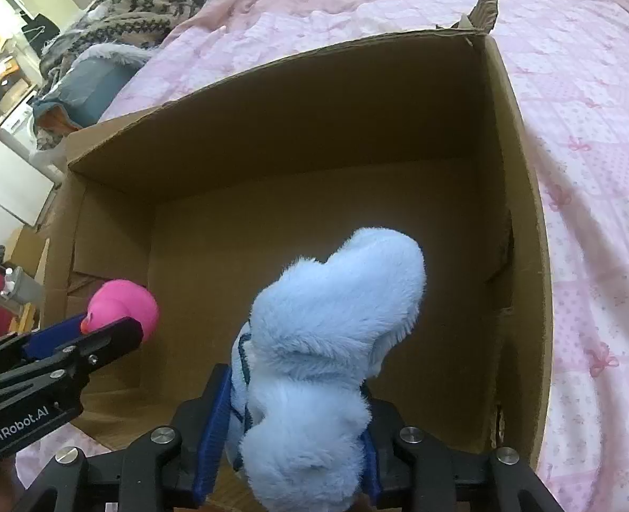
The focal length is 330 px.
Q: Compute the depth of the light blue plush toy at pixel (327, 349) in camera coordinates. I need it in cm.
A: 7.5 cm
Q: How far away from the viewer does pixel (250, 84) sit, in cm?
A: 13.7 cm
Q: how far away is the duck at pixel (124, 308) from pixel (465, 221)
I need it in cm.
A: 20.5 cm
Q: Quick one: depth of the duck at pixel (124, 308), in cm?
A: 16.4 cm
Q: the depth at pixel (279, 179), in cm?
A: 23.6 cm
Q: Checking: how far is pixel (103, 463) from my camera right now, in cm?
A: 5.8 cm
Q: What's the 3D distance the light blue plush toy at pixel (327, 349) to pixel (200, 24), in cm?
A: 88.4 cm
